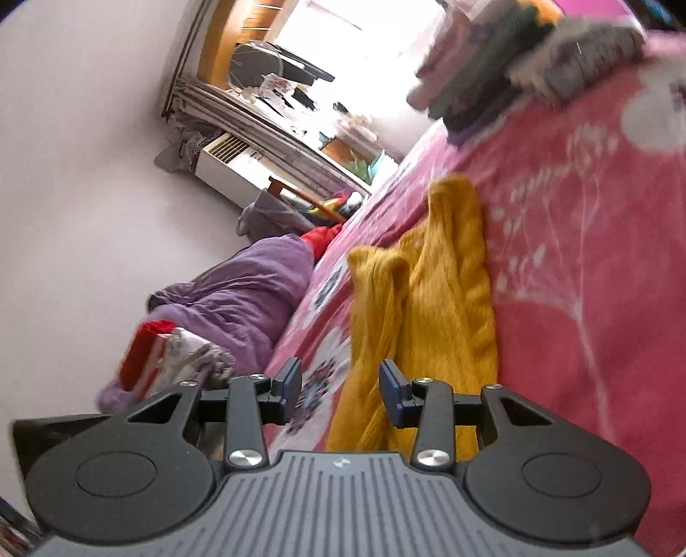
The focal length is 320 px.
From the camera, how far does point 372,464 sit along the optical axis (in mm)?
55

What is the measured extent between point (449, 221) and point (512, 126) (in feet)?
0.671

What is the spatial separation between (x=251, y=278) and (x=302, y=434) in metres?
0.718

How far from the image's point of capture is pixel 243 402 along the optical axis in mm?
80

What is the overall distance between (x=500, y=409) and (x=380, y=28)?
361.9 cm

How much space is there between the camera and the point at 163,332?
675 millimetres

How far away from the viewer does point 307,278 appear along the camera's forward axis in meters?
1.129

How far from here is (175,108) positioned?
7.278 ft

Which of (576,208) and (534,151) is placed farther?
(534,151)

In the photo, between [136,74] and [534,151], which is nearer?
[534,151]

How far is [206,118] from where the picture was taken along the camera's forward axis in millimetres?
2162

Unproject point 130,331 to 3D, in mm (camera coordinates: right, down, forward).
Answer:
(-1181, 231, 1505)

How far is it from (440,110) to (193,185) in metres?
2.250

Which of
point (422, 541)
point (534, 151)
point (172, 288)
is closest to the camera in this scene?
point (422, 541)

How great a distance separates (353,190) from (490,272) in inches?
89.35

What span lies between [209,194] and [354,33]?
2272 mm

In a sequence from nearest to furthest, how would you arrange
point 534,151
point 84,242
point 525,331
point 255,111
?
point 525,331 < point 534,151 < point 84,242 < point 255,111

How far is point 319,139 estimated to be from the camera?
3.071 m

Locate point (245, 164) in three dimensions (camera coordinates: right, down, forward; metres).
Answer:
(-0.703, -0.937, 2.177)

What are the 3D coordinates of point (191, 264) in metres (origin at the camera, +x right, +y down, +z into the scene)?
(-0.969, -0.170, 1.924)

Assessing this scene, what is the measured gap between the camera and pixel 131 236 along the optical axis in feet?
5.761

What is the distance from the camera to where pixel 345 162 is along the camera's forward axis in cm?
291.5

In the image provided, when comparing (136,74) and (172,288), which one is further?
(136,74)
